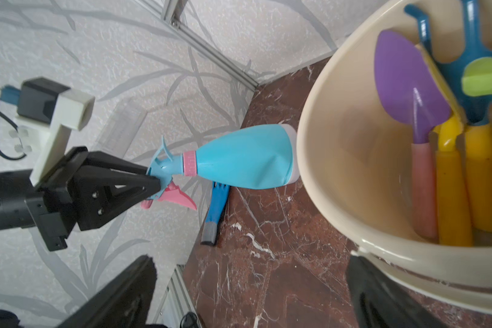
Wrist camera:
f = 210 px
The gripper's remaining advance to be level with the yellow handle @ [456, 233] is 8 centimeters.
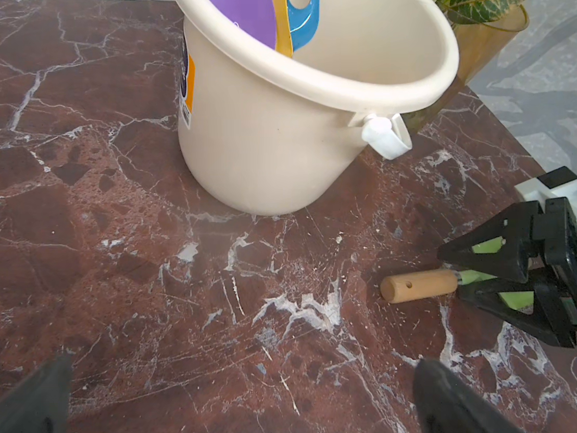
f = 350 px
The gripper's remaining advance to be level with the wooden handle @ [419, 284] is 19 centimeters.
